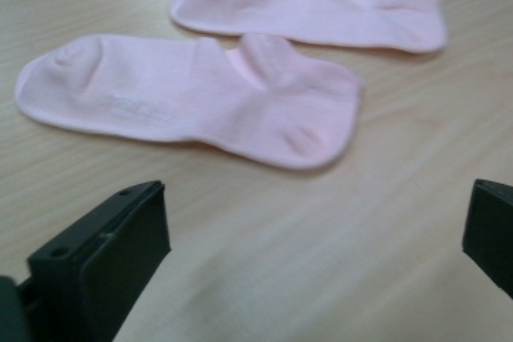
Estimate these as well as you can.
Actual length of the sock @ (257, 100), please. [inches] 7.5 inches
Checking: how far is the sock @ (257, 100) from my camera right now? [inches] 6.9 inches
